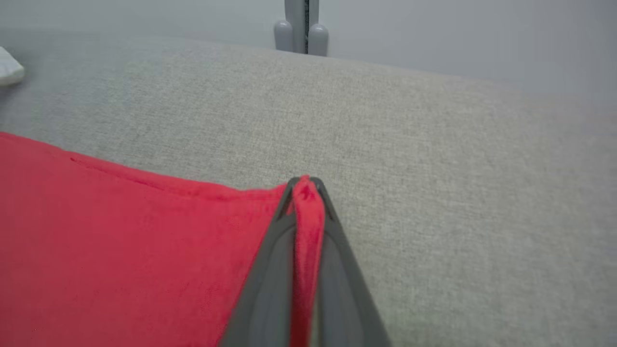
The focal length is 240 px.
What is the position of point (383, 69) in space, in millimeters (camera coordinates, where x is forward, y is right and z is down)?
(211, 69, -91)

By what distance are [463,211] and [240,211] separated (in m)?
0.120

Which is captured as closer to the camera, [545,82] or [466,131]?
[466,131]

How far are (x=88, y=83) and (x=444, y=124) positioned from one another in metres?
0.275

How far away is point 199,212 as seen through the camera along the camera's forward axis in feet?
0.396

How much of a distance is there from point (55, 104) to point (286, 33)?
0.389 meters

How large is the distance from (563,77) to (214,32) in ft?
2.206

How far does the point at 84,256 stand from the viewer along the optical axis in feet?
0.349

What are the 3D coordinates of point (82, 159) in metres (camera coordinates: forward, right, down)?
(0.137, -0.135, -0.007)

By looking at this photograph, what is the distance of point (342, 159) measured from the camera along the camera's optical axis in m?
0.144

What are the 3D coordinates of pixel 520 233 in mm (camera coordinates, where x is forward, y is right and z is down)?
(122, 115, 34)

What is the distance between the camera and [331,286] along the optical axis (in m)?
0.061

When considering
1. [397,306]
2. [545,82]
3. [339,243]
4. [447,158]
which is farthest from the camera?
[545,82]

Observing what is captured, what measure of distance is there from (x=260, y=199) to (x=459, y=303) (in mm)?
106

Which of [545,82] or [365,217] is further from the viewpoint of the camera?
[545,82]

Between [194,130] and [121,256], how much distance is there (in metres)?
0.082

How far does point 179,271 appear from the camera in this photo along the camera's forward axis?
0.104m

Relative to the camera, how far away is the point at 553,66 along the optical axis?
38.3cm

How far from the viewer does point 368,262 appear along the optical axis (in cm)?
11.2

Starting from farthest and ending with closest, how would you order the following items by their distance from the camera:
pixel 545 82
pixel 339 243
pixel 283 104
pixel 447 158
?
1. pixel 545 82
2. pixel 283 104
3. pixel 447 158
4. pixel 339 243

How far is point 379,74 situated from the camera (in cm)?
20.0

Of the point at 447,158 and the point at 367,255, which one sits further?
the point at 447,158

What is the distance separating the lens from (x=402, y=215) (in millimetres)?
125
